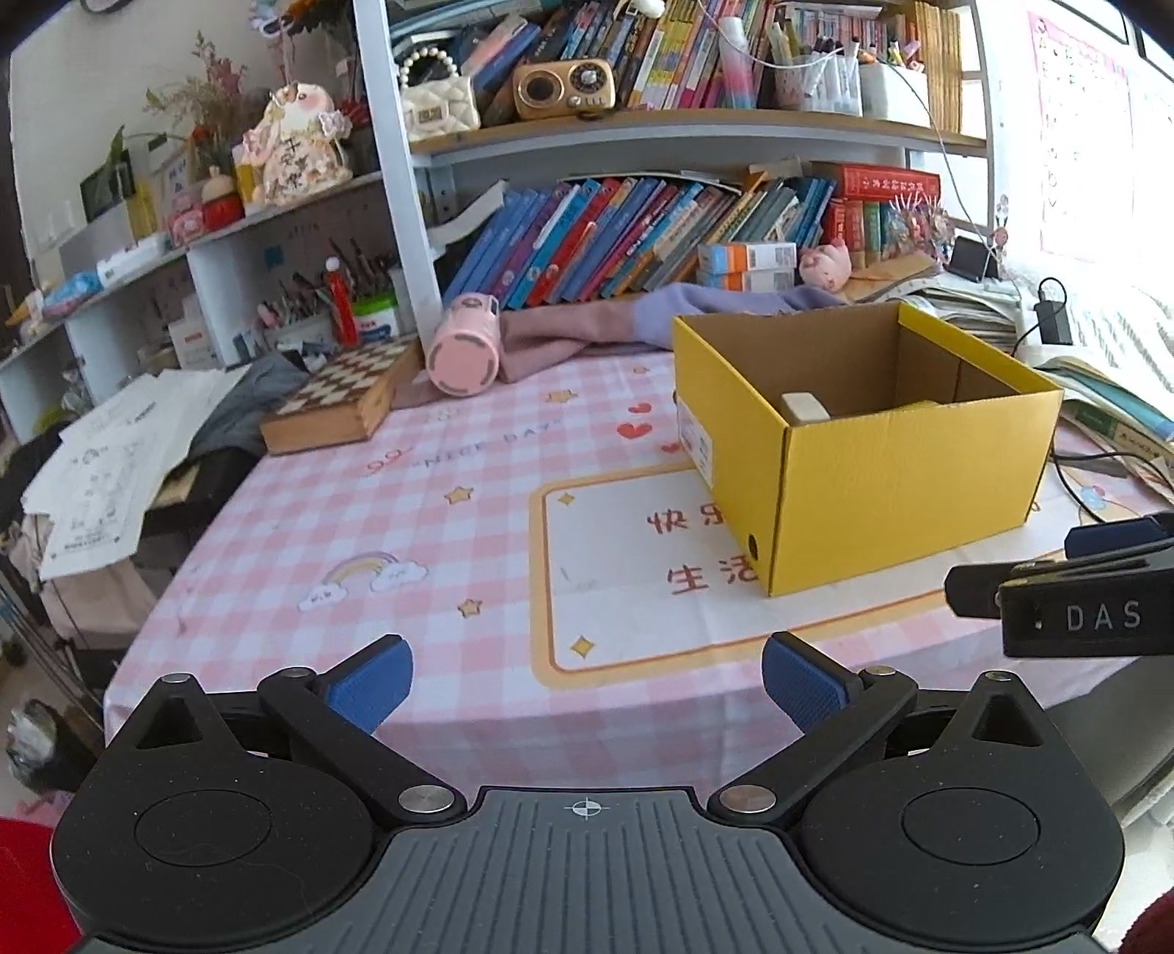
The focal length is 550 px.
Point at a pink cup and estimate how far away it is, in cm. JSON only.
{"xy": [467, 346], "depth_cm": 61.0}
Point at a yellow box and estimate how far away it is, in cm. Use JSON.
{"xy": [882, 485], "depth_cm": 28.8}
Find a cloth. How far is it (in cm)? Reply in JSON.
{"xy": [540, 339], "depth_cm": 70.9}
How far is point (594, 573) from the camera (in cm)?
36.9
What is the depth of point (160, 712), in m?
0.069
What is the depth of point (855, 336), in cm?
46.0
